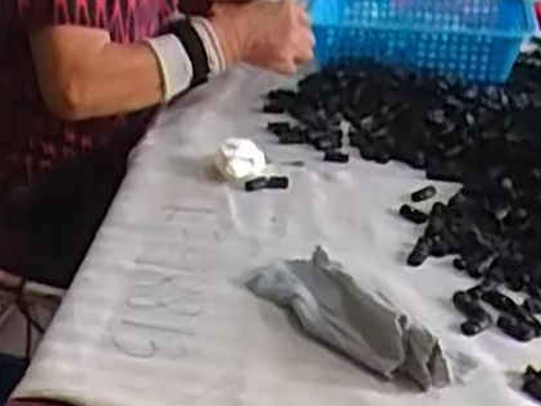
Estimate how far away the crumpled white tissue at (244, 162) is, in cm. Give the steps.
Edges: (215, 161), (266, 161)
True size ≈ 5.2 cm
Size in pixels = 266 - 215 = 51 px
Focal length ≈ 880 px
Depth = focal length · true size / size in pixels = 880 · 5.2 / 51 = 89.7 cm
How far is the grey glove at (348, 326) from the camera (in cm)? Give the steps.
Edges: (276, 261), (445, 386)
True size ≈ 15.6 cm
Size in pixels = √((445 - 276)² + (386 - 261)²) = 210 px
Depth = focal length · true size / size in pixels = 880 · 15.6 / 210 = 65.4 cm
